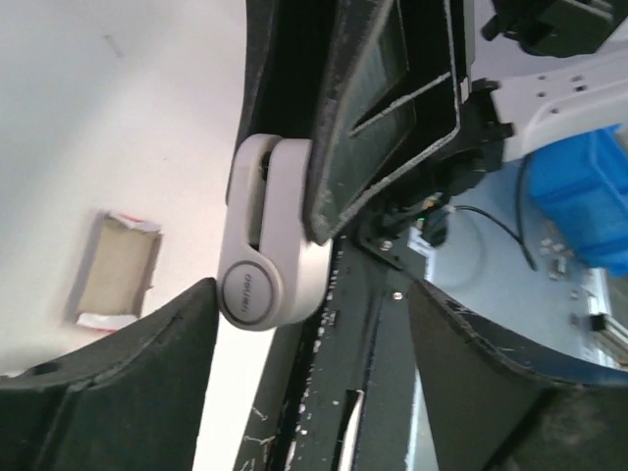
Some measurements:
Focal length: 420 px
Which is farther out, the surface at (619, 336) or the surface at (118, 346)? The surface at (619, 336) is deeper.
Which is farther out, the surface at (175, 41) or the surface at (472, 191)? The surface at (472, 191) is deeper.
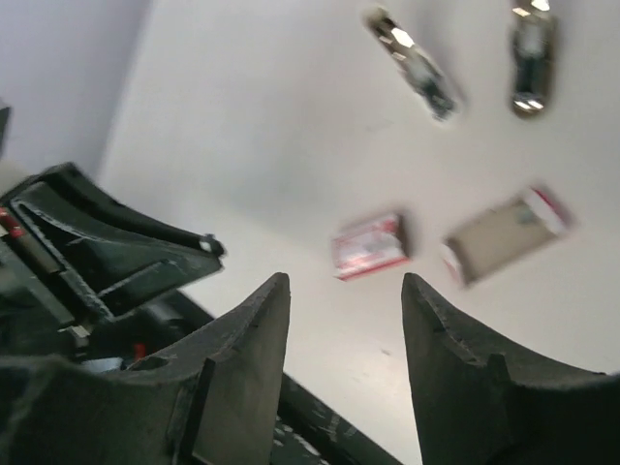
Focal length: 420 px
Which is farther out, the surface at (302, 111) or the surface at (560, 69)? The surface at (302, 111) is deeper.
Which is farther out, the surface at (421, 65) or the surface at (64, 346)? The surface at (64, 346) is deeper.
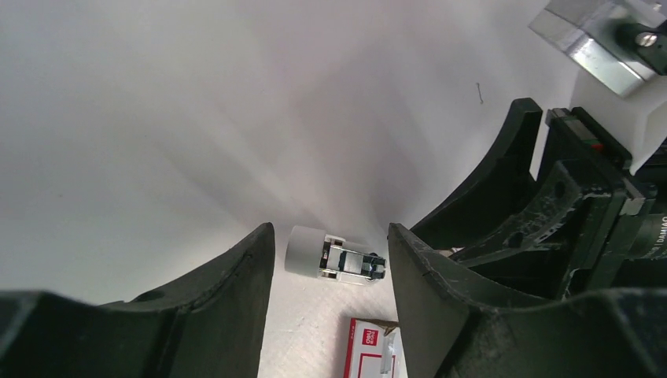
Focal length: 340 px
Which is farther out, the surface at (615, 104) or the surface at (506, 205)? The surface at (506, 205) is deeper.
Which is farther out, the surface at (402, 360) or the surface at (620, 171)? The surface at (402, 360) is deeper.
